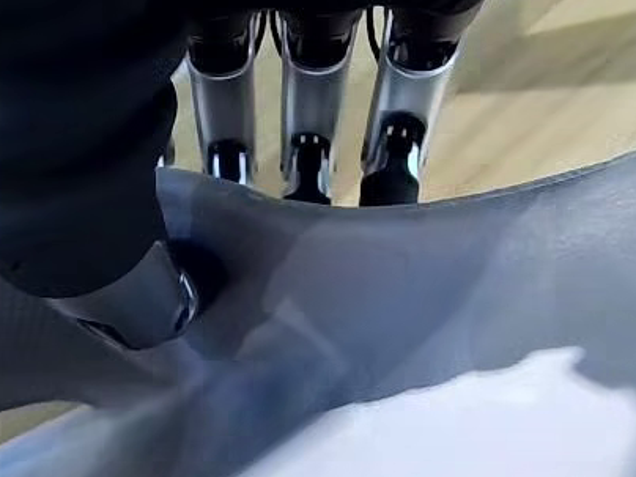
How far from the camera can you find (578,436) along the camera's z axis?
92 millimetres

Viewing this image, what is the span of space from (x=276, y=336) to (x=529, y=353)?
0.186ft

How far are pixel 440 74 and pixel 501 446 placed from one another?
8.6 cm

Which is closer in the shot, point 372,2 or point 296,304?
point 372,2

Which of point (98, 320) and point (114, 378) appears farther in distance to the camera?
point (114, 378)

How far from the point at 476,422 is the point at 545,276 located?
39mm

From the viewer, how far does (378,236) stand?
0.409 ft

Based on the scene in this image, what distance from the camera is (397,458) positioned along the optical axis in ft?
0.321

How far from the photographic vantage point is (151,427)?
0.383 feet

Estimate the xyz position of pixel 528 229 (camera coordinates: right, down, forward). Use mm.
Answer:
(50, -2, 125)

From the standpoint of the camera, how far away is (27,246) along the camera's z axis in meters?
0.069

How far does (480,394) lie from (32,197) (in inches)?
3.56

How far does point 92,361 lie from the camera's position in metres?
0.116

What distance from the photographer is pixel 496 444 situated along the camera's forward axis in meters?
0.095

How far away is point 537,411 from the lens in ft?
0.321

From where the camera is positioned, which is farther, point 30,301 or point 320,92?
point 320,92

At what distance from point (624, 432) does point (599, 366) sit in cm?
1.4

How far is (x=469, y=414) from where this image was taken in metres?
0.102

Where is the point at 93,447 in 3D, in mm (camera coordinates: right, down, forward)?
(-53, 50, 113)

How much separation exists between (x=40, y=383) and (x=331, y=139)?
0.102m

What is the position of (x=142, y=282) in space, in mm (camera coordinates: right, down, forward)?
(-32, 8, 89)
